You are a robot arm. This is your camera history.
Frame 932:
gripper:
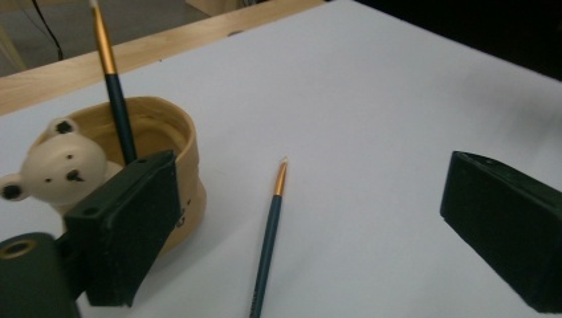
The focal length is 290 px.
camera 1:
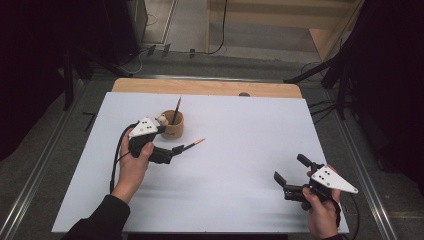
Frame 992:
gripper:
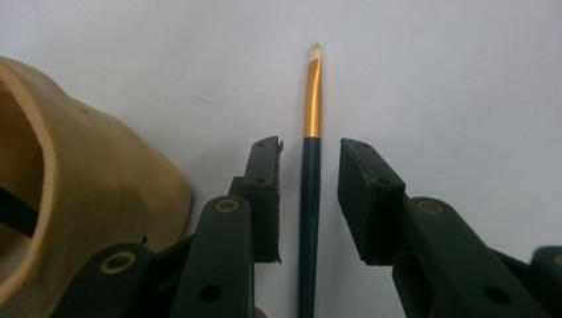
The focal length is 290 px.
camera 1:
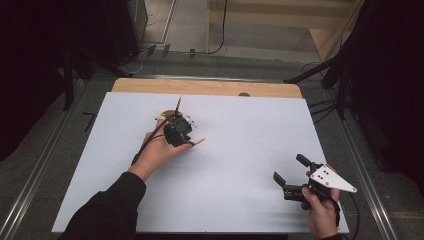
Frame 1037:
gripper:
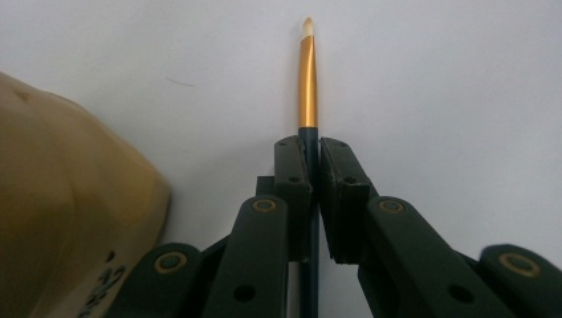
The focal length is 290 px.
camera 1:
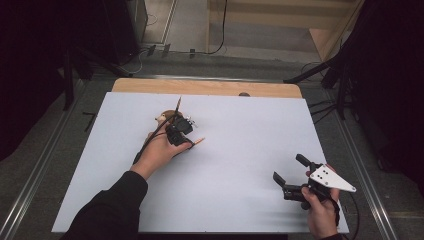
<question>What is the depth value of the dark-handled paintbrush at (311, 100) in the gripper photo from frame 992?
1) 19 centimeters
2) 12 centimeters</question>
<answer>2</answer>
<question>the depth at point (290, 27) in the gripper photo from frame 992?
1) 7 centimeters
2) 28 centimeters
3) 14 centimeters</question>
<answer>3</answer>
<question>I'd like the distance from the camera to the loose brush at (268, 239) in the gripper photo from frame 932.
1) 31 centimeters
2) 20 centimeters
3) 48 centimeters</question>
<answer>2</answer>
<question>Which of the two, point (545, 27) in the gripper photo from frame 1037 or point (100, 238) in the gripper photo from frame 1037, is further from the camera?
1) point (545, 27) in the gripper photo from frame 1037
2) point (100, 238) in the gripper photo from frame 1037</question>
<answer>1</answer>
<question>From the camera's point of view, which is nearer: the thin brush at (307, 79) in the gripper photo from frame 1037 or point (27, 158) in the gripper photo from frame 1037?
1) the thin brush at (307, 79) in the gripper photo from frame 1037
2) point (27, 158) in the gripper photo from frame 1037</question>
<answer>2</answer>
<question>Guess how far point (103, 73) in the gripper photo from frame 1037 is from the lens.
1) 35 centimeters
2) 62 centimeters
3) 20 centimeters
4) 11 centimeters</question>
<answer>4</answer>
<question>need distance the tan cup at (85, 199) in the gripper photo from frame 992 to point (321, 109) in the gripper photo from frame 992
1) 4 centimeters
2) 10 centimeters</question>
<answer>2</answer>
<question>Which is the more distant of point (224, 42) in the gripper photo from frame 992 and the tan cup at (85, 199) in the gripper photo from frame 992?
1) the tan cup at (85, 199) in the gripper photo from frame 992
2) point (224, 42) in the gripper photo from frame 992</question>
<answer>2</answer>
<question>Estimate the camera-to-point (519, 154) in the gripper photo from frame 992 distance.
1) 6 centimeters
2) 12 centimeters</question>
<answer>2</answer>
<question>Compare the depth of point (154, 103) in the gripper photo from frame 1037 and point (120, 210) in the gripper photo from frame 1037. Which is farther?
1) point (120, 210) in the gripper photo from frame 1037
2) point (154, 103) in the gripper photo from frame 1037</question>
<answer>2</answer>
